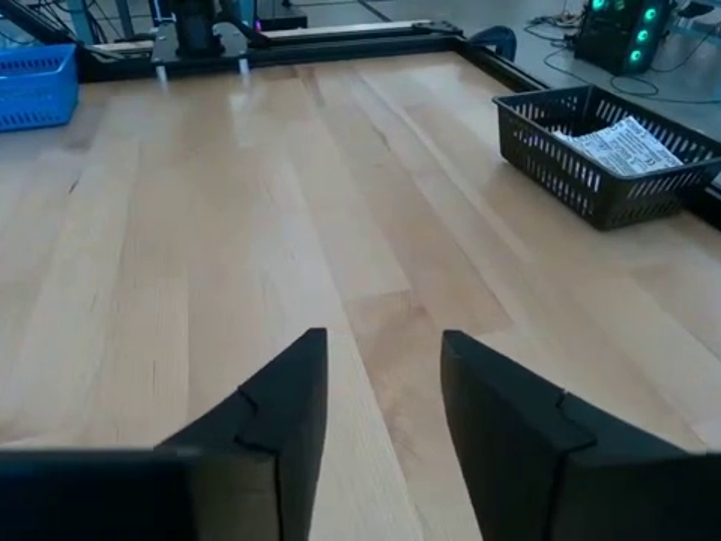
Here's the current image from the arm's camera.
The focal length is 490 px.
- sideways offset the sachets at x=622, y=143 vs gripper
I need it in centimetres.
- right by 21.7 centimetres
